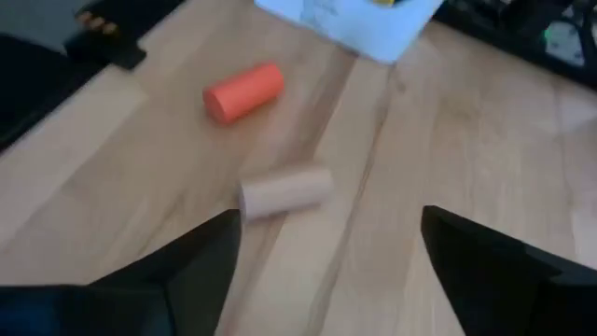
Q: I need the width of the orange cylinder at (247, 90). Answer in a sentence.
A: A gripper closing on the orange cylinder at (247, 90) needs an opening of about 0.026 m.
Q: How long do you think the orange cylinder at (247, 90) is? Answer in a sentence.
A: End to end, the orange cylinder at (247, 90) spans about 0.066 m.
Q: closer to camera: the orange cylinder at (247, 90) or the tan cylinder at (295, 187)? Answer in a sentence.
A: Of the orange cylinder at (247, 90) and the tan cylinder at (295, 187), the shallower in depth is the tan cylinder.
